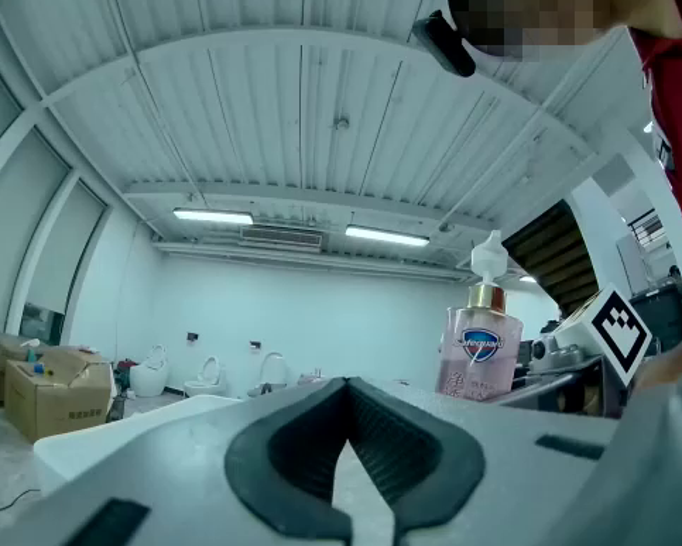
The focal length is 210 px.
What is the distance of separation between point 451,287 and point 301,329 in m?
3.25

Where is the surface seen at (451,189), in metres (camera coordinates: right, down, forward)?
(1.422, -1.082, 2.483)

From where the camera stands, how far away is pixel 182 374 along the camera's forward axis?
299.8cm

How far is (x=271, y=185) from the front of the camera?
257.3 cm

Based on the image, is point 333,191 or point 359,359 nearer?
point 333,191

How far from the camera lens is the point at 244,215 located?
2.65 meters

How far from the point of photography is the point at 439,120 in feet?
5.42

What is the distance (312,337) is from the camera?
360.2cm

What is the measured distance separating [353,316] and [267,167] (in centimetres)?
279.6

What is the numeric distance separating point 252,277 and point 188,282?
1.29 m

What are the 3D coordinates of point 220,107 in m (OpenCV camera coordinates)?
(-1.139, -1.576, 1.573)

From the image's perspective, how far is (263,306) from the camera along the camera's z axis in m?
3.66

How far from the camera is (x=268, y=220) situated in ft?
10.27

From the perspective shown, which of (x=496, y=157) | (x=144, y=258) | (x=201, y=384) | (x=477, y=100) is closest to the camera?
(x=477, y=100)

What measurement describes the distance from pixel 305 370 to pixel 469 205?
3.64 meters

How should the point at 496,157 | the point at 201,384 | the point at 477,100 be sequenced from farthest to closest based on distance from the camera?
the point at 201,384 > the point at 496,157 > the point at 477,100

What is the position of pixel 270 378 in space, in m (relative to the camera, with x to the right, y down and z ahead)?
(-1.101, 1.653, 3.033)

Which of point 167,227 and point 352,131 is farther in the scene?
point 167,227

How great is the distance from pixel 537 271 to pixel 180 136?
5710 mm

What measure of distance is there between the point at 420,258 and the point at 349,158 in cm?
274.0

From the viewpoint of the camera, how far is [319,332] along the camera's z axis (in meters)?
3.66

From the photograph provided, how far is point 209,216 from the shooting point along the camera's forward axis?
8.660ft

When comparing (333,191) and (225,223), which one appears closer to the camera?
(333,191)
